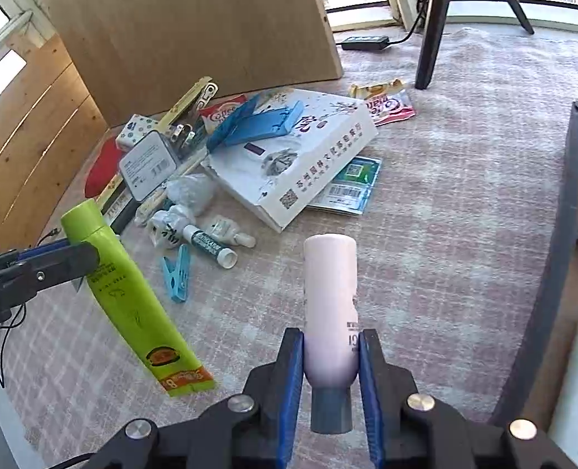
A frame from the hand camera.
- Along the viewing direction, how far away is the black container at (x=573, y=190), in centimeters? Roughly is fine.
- Approx. 14 centimeters.
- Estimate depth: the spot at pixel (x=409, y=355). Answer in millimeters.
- Approx. 183 millimeters.
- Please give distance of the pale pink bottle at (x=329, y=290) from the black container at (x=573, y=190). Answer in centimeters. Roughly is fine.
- Approx. 15 centimeters.
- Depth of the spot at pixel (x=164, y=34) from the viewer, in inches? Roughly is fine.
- Approx. 16 inches.
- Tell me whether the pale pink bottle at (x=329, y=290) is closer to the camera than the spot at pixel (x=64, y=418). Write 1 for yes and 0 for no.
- 1
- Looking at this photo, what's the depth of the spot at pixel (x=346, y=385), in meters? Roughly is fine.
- Approx. 0.11 meters.
